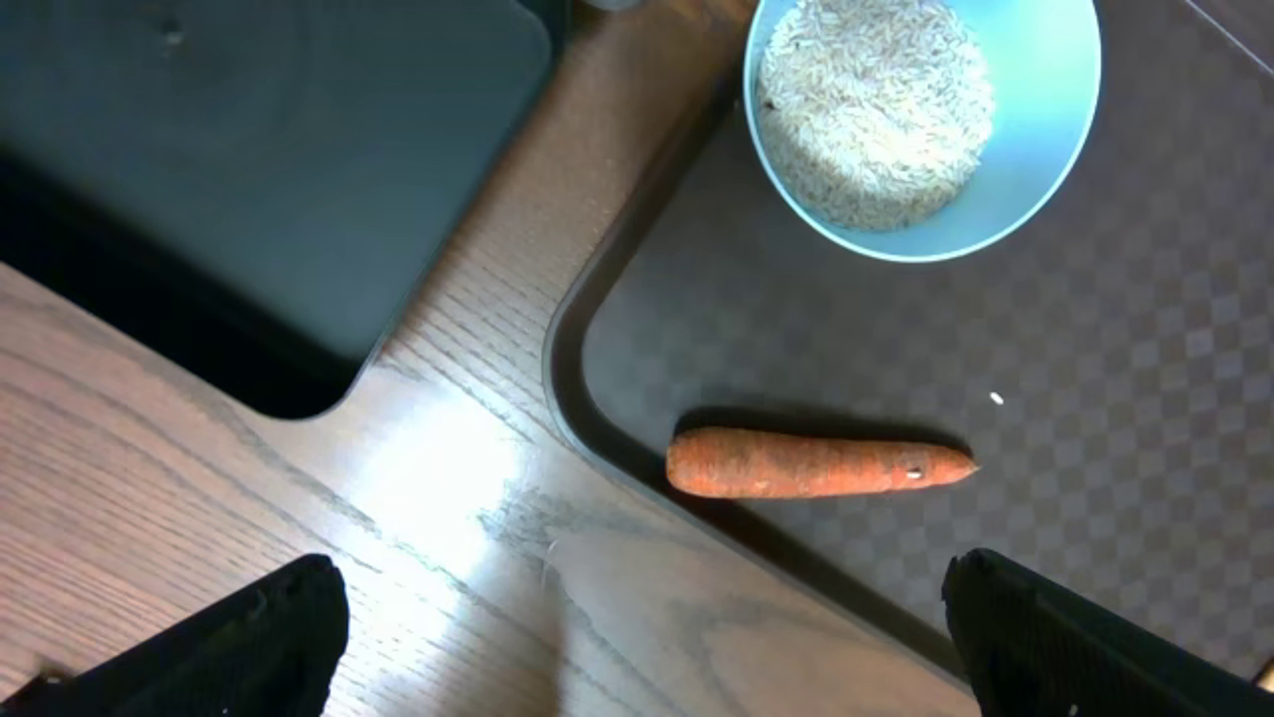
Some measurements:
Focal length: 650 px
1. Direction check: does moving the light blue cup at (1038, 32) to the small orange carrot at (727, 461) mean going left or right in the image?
left
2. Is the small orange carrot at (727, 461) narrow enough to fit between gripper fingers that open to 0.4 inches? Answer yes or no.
no
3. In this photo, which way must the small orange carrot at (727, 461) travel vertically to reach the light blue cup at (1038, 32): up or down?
up
